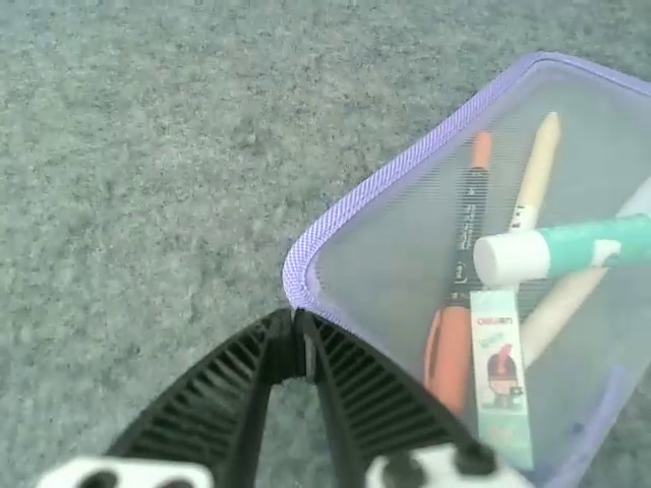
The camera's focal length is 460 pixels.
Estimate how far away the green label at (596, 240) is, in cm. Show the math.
Physical size ≈ 1.8 cm
Endpoints: (594, 223), (600, 266)
Apparent size = √((600 − 594)² + (266 − 223)²) = 43 px
Depth = focal length × physical size / apparent size = 460 × 1.8 / 43 = 19.3 cm
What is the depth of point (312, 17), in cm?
28.9
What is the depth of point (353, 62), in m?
0.271
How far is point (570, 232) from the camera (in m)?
0.189
